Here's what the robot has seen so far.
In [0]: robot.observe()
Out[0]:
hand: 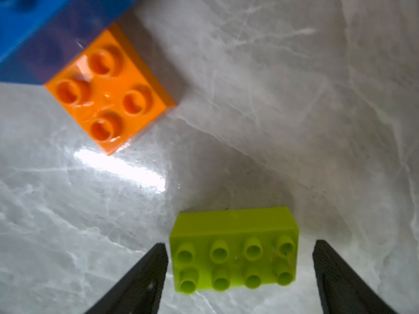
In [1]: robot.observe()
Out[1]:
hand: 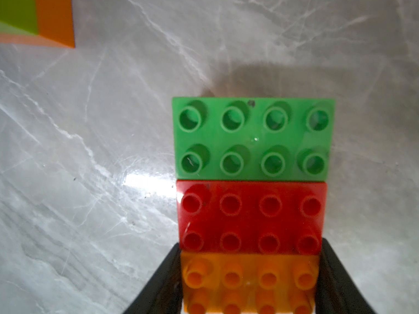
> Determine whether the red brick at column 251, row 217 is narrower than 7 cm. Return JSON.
{"answer": true}
